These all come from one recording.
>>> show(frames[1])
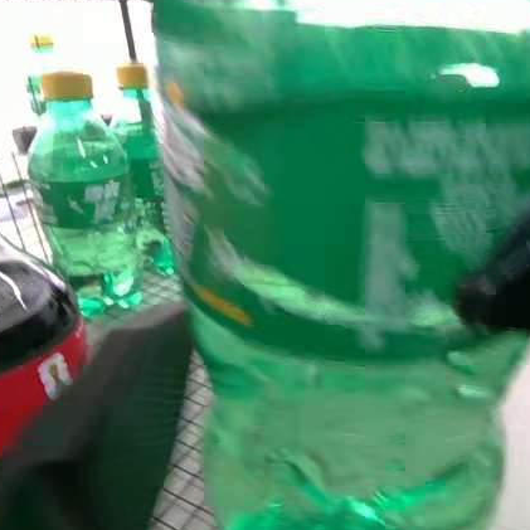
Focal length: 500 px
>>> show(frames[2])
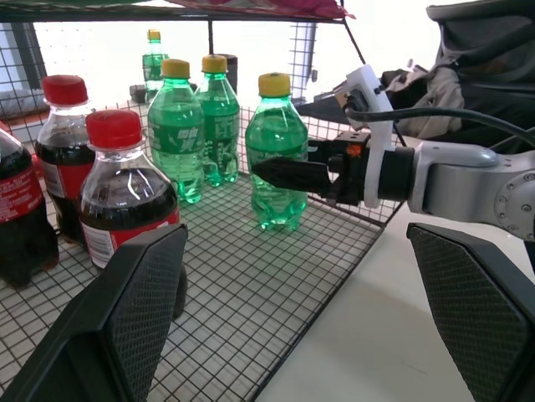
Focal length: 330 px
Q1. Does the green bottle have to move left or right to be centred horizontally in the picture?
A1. right

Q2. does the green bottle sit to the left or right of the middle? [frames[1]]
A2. left

